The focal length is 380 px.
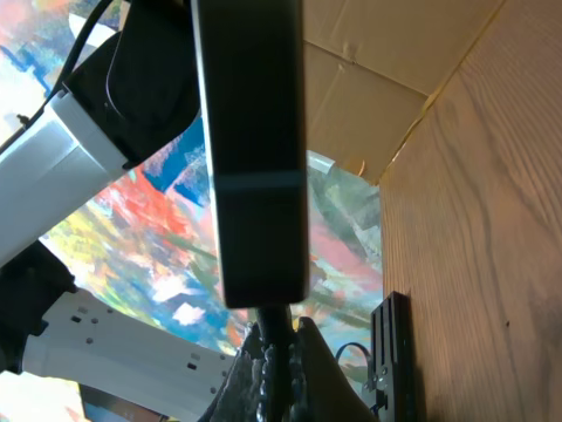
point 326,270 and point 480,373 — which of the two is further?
point 326,270

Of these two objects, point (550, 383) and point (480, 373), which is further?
point (480, 373)

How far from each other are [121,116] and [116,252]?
1061mm

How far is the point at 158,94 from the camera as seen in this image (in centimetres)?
18.7

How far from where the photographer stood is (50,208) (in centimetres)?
23.1

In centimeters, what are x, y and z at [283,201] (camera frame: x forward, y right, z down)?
(6.3, 0.0, -0.2)

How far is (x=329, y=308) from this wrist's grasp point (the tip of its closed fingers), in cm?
105.7

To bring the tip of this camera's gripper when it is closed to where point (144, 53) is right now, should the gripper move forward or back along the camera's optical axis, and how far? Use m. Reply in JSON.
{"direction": "forward", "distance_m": 0.084}

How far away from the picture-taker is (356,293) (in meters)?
1.05

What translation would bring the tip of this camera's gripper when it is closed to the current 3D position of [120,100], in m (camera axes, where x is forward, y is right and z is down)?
(0.091, -0.078, -0.089)

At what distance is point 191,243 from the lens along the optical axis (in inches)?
41.61

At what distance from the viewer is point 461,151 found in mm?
516

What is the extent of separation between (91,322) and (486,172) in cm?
43.2

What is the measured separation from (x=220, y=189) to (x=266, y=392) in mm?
35

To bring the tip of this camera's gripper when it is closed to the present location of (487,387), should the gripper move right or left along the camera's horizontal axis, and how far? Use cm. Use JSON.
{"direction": "right", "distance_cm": 17.3}

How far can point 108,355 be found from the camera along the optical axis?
0.29 m

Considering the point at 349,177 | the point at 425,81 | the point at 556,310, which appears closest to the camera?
the point at 556,310

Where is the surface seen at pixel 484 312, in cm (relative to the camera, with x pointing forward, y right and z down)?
(35.5, 18.8, 9.4)

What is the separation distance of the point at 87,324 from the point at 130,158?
172mm

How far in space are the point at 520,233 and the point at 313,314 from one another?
0.85m

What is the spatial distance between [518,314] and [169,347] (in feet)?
0.95

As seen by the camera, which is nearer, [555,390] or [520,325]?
[555,390]

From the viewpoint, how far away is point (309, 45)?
67.0cm

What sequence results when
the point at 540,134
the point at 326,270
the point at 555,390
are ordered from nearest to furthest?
the point at 555,390 → the point at 540,134 → the point at 326,270

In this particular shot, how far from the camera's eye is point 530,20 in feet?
1.57

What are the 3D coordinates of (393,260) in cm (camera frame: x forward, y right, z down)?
(58.4, 17.2, 7.6)

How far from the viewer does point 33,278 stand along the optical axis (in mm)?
302
